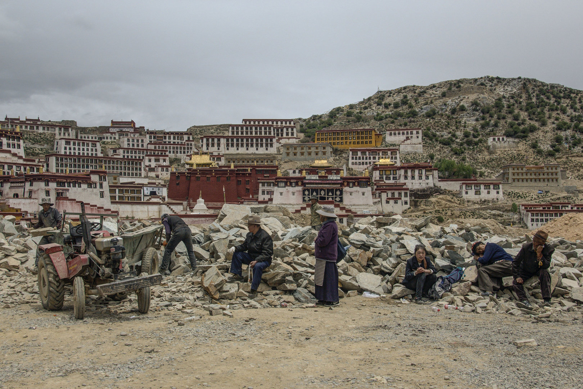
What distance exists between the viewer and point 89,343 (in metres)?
5.79

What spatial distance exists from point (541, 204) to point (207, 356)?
60.3 metres

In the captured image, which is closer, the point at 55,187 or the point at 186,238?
the point at 186,238

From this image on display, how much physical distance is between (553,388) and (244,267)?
6.37 metres

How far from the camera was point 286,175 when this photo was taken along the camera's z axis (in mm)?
67812

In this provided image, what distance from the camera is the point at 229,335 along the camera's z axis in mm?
6238

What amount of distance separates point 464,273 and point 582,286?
2.28m

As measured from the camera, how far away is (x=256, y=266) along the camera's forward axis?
8.64m

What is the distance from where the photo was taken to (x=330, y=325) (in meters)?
6.88

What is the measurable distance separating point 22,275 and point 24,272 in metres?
0.40

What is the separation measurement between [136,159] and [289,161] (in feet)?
93.7

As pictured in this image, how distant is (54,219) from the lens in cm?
1199

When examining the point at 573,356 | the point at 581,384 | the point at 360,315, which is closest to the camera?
the point at 581,384

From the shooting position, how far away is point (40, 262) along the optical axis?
764 cm

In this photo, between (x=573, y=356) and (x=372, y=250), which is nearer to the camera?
(x=573, y=356)

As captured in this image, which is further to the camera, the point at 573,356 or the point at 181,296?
the point at 181,296

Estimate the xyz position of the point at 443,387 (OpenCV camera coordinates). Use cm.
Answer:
(166, 210, 449)

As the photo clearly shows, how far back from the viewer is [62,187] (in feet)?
131

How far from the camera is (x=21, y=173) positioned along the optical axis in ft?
169

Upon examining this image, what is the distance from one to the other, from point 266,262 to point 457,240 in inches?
278

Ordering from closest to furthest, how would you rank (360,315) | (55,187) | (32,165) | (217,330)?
1. (217,330)
2. (360,315)
3. (55,187)
4. (32,165)

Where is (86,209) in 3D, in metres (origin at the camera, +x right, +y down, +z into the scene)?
(-19.98, 1.49, 40.12)

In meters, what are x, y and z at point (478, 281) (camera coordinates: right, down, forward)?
(4.08, 1.88, 8.95)
